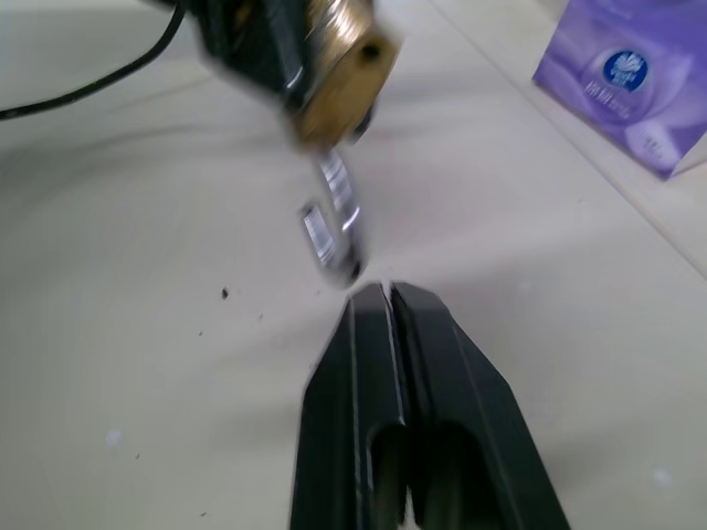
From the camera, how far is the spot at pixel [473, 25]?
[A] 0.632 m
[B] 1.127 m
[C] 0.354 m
C

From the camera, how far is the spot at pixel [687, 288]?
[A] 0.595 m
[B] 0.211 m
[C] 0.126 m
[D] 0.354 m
B

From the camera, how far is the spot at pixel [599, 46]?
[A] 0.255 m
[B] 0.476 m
A

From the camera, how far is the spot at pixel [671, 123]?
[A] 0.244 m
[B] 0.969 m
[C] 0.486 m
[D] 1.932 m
A

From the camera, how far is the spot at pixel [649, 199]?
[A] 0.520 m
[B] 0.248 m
B

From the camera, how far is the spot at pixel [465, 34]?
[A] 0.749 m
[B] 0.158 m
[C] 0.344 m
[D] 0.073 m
C

